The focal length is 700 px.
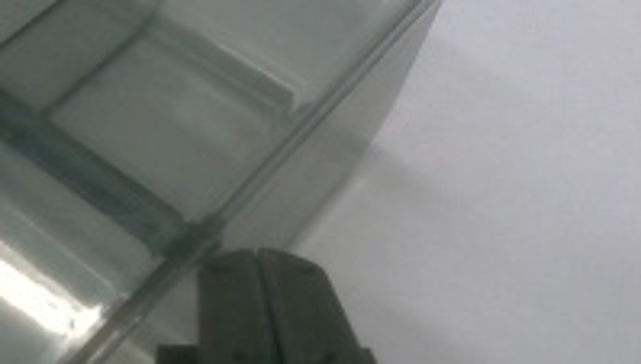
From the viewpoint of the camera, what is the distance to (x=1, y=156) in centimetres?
14.1

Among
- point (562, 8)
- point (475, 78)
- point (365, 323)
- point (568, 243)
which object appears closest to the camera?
point (365, 323)

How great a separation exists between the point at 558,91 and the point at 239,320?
5.18 inches

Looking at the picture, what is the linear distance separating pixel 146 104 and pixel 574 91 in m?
0.106

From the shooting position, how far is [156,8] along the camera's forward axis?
0.173 meters

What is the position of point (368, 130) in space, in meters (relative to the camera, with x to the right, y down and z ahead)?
(0.010, -0.011, 0.155)

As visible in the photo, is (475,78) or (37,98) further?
(475,78)

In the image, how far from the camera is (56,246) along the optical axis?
0.133m

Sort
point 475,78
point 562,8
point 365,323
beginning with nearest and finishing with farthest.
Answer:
1. point 365,323
2. point 475,78
3. point 562,8

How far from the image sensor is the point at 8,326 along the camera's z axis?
0.122m

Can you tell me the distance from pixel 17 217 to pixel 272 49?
2.87 inches

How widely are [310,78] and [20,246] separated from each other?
77mm

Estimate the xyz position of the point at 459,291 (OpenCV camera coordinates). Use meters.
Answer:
(0.028, 0.023, 0.149)

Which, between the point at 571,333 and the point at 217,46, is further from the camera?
the point at 217,46

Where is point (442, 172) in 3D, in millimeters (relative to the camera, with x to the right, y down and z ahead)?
(27, -2, 167)

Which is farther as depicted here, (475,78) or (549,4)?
(549,4)

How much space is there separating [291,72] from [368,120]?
0.028 m

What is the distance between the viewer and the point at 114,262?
0.439 feet

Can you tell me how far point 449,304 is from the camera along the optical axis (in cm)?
14.7

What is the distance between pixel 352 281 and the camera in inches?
5.72

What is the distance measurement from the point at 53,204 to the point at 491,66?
114 millimetres

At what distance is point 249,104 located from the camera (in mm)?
163

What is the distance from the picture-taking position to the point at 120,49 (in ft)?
0.540
